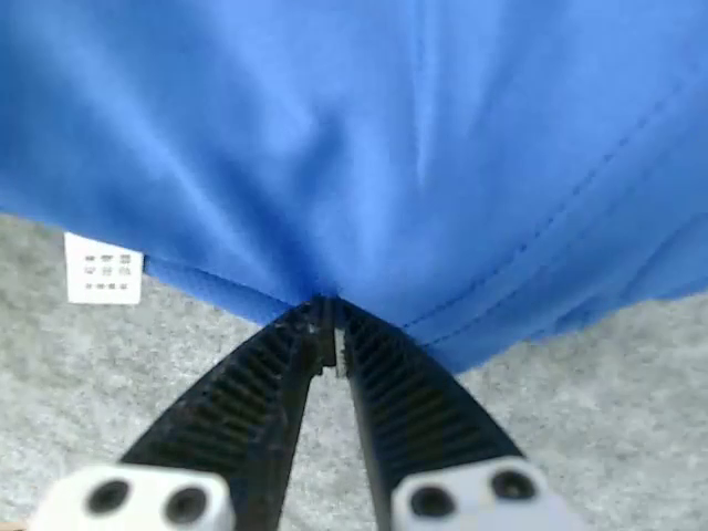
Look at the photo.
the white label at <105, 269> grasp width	0.02 m
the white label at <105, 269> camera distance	0.13 m
